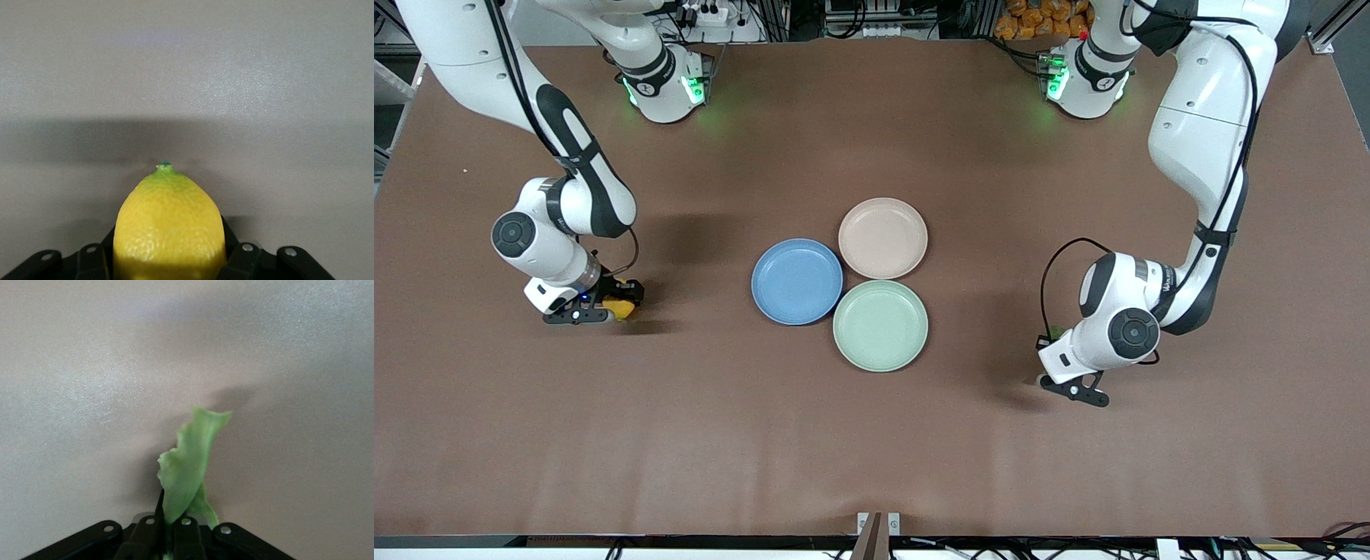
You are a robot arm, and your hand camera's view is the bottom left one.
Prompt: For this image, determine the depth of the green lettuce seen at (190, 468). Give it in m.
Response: approximately 0.138 metres

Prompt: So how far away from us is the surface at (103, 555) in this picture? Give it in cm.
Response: approximately 10.6 centimetres

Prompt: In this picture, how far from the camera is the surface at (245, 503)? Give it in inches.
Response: approximately 6.2 inches

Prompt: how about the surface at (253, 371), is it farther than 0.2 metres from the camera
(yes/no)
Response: no

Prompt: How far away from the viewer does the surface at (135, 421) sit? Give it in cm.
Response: approximately 14.4 centimetres

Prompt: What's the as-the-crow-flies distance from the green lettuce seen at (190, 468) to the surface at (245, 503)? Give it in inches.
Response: approximately 1.9 inches

